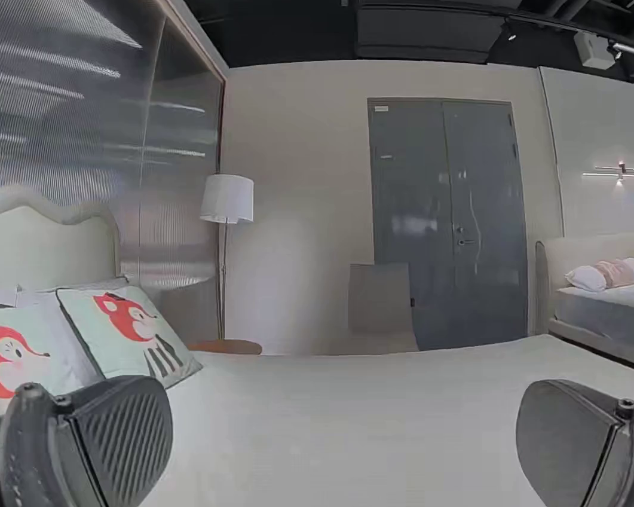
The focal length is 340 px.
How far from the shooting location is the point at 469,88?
2803mm

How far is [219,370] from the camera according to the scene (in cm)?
116.4

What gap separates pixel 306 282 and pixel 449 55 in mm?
2535

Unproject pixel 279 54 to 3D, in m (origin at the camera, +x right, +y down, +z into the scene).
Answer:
(-0.409, -1.944, 2.963)

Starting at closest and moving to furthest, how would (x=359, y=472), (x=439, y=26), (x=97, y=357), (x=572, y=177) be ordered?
(x=359, y=472) → (x=97, y=357) → (x=439, y=26) → (x=572, y=177)

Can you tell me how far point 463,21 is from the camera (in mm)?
2177

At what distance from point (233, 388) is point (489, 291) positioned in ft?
8.392

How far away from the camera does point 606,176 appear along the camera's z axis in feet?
8.628

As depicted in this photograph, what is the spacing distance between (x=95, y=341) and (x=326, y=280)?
217.3cm

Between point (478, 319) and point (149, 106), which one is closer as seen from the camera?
point (149, 106)

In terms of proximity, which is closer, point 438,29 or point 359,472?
point 359,472

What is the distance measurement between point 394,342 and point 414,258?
49.26 inches

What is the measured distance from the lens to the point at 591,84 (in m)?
2.638

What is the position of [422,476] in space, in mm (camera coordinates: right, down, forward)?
(182, 418, 524)

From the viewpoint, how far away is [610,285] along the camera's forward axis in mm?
2067

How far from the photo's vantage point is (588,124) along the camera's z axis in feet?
8.693

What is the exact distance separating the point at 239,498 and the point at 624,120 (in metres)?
4.617

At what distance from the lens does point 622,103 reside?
8.506ft

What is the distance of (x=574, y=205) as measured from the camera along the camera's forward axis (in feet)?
8.783

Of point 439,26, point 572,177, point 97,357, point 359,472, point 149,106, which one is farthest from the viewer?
point 572,177

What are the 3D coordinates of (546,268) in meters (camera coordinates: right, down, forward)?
(2.027, 0.171, 2.567)

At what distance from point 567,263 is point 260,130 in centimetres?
307.3

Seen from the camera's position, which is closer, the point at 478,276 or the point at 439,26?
the point at 439,26
